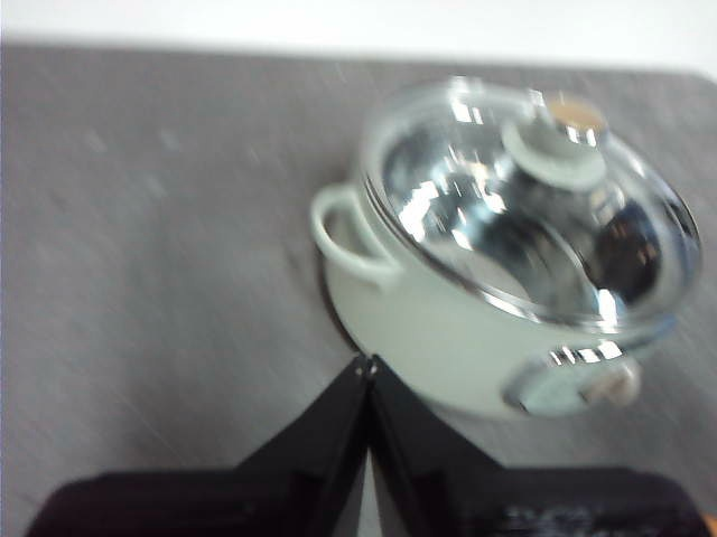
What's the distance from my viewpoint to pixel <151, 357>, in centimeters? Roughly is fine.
36 centimeters
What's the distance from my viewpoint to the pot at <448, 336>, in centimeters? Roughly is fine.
30 centimeters
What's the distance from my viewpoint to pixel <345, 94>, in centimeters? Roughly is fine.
64 centimeters
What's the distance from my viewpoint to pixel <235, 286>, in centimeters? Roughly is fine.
41 centimeters
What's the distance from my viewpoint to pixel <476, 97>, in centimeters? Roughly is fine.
41 centimeters
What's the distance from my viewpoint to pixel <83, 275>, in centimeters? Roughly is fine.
39 centimeters
